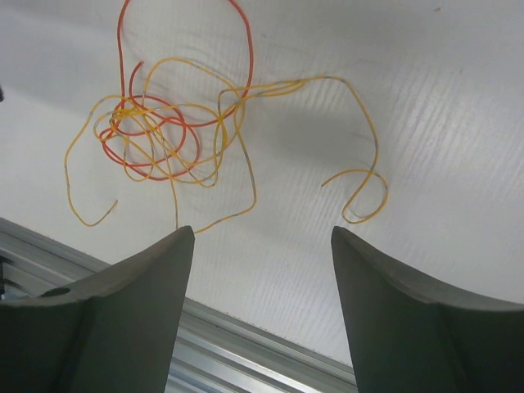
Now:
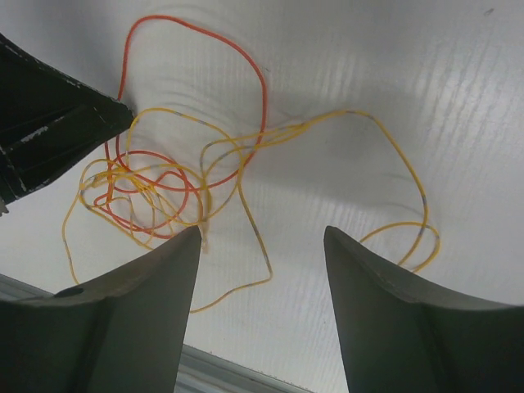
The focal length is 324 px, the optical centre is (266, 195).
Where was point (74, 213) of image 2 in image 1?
[80, 141]
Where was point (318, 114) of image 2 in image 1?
[304, 77]
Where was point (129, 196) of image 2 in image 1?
[134, 133]
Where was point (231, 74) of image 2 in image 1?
[238, 35]
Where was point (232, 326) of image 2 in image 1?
[208, 261]
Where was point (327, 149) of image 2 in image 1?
[307, 107]
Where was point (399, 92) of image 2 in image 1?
[369, 66]
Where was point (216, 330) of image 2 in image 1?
[193, 264]
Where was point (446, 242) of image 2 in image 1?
[392, 195]
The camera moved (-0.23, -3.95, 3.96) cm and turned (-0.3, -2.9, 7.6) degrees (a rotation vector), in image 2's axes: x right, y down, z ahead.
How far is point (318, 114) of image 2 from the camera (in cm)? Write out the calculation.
In image 1: (304, 77)
Lens distortion: small
With the camera's turn undone = (304, 77) rotated by (0.3, 2.9, -7.6) degrees = (305, 69)
Disparity in y = 69 - 114 = -45 px
Pixels from centre = 69 - 195 = -126 px
Depth = (focal length · move down - pixels from centre · move ahead) / disparity = (324 · (-3.95) - (-126) · 3.96) / (-45) = (-1279.8 - (-498.96)) / (-45) = -780.84 / (-45) = 17.4 cm
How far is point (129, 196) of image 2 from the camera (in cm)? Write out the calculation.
In image 1: (134, 133)
Lens distortion: small
With the camera's turn undone = (134, 133) rotated by (0.3, 2.9, -7.6) degrees = (146, 149)
Disparity in y = 149 - 196 = -47 px
Pixels from centre = 149 - 195 = -46 px
Depth = (focal length · move down - pixels from centre · move ahead) / disparity = (324 · (-3.95) - (-46) · 3.96) / (-47) = (-1279.8 - (-182.16)) / (-47) = -1097.64 / (-47) = 23.4 cm
